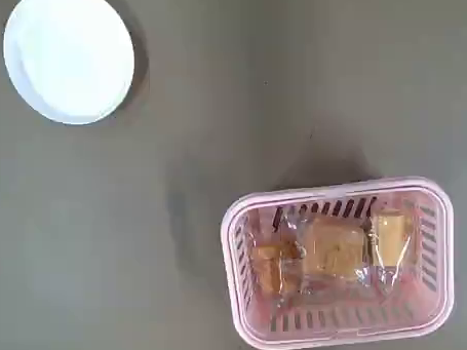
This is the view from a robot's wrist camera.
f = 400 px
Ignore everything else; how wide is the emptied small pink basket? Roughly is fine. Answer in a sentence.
The emptied small pink basket has a width of 27 centimeters.
